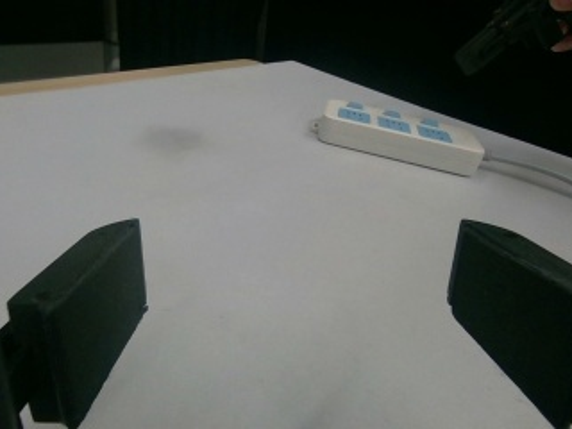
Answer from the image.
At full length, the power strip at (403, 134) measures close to 0.161 m.
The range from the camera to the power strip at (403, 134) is 0.382 m.
